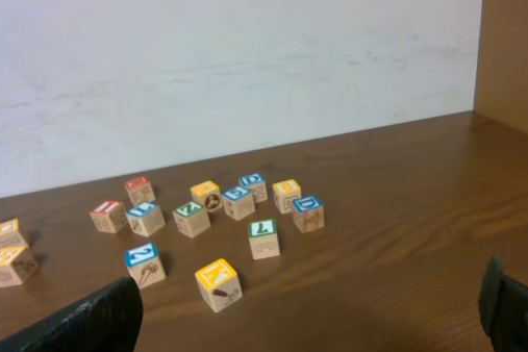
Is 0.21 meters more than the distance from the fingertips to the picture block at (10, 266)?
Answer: no
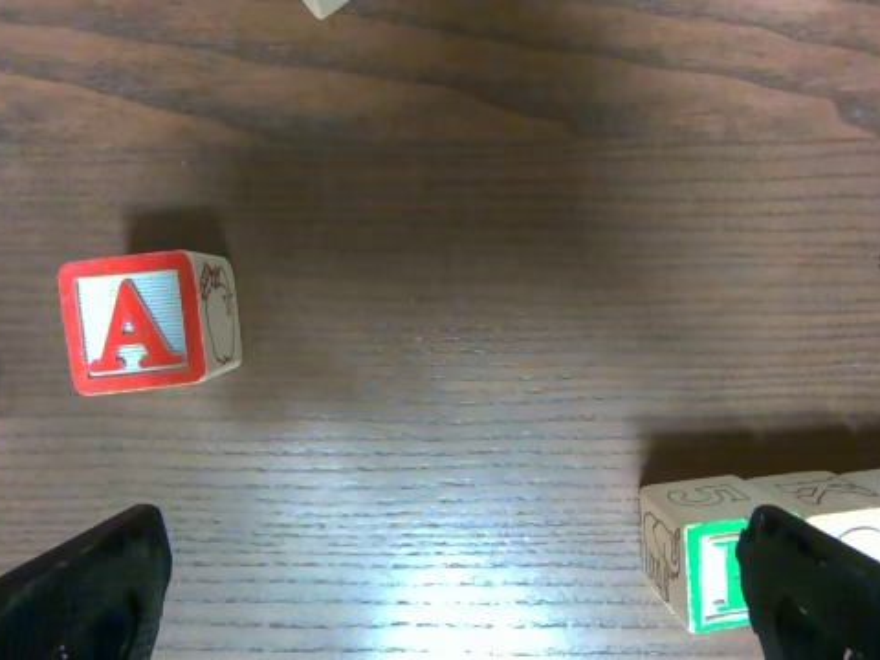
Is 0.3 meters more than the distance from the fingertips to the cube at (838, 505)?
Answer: yes
